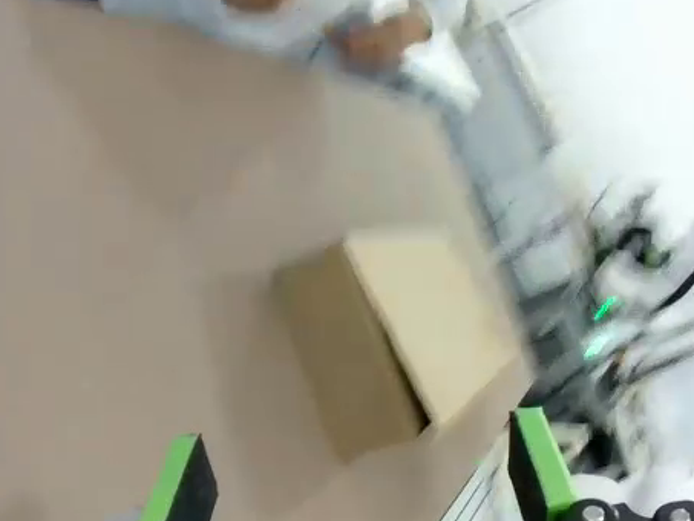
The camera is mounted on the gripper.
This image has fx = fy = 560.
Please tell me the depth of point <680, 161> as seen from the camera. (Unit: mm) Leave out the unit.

3428

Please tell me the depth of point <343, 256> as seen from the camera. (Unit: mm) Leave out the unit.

473

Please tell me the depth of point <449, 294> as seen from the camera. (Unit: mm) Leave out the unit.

607

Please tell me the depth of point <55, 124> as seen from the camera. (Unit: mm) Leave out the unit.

360

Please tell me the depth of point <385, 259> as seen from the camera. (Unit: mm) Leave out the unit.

516

